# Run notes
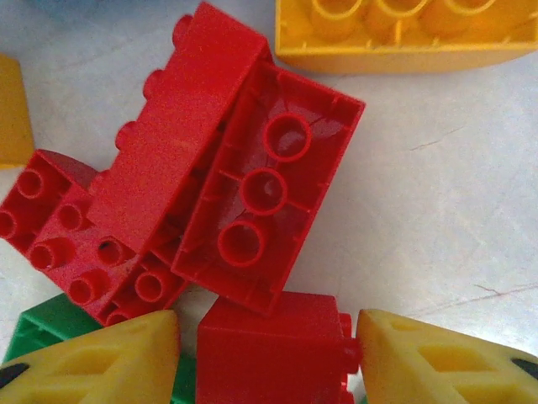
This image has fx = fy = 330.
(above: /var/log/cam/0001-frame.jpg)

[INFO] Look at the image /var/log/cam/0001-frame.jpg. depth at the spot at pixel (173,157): 0.084 meters.
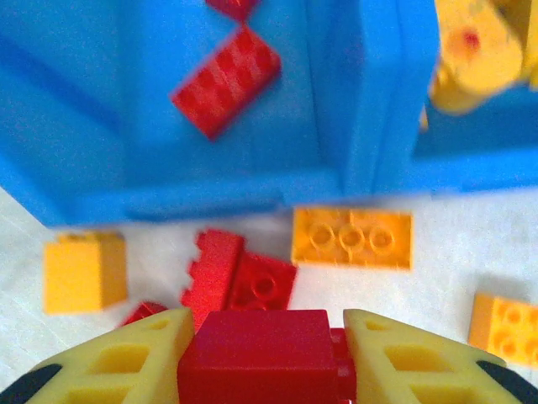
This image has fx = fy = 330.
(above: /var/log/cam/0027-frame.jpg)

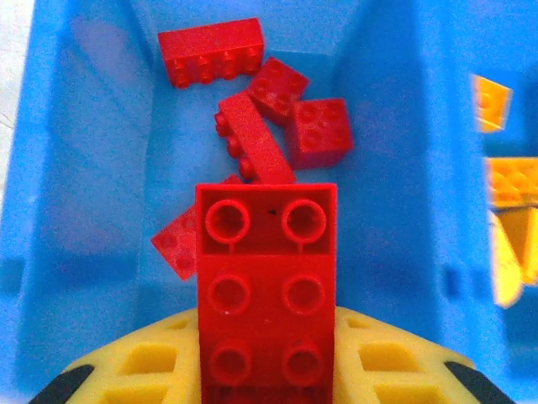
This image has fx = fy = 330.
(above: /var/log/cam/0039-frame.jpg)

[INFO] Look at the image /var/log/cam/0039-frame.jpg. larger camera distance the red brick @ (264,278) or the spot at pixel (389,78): The spot at pixel (389,78).
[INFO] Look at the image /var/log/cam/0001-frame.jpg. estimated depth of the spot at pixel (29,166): 0.101 meters.
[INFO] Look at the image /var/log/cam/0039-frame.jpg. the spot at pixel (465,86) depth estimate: 0.123 meters.
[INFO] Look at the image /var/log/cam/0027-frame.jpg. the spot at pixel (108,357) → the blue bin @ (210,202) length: 0.089 meters.
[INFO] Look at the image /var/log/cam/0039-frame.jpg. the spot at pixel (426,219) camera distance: 0.119 meters.
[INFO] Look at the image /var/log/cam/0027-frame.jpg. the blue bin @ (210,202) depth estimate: 0.152 meters.
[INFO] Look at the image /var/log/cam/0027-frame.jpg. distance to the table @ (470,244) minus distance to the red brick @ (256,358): 0.123 meters.
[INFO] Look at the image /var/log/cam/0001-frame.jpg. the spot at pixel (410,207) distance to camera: 0.107 meters.
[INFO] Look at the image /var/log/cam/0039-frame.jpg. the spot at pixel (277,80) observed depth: 0.214 meters.
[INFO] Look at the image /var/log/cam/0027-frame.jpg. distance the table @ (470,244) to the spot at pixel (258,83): 0.159 meters.
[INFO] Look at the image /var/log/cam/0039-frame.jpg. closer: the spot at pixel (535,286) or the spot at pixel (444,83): The spot at pixel (444,83).
